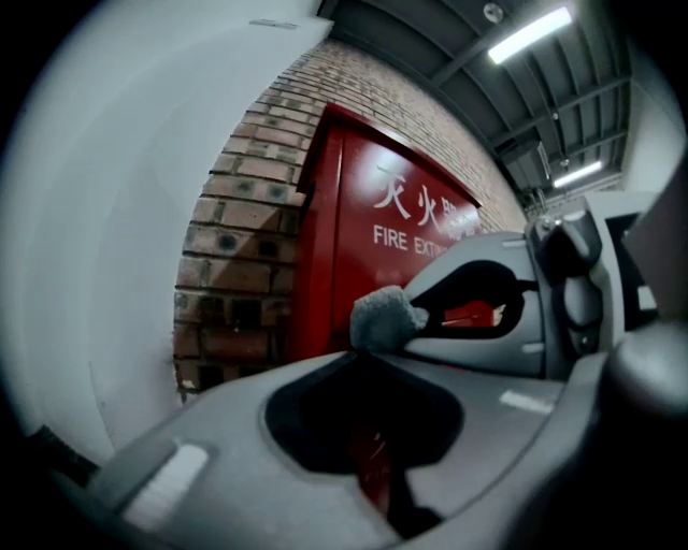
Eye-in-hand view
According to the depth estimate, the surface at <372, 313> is 9.4 cm from the camera.
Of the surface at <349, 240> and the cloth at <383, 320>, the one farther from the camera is the surface at <349, 240>.
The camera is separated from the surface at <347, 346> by 11.4 cm.
